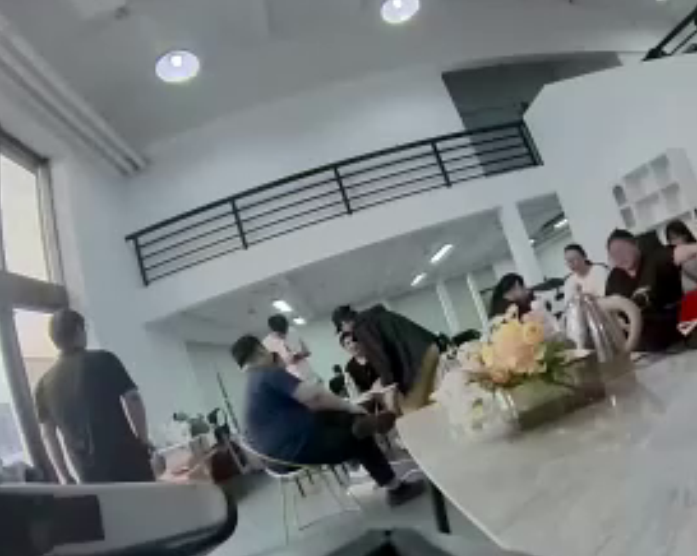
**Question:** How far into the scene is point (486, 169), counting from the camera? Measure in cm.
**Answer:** 568.6 centimetres

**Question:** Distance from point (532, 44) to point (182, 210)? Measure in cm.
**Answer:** 630.8 centimetres

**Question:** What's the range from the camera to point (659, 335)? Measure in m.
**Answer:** 2.075 metres

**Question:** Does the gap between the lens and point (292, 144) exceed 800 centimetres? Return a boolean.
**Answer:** false

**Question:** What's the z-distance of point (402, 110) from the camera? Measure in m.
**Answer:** 5.873 metres

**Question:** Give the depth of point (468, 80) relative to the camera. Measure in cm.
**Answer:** 611.5 centimetres

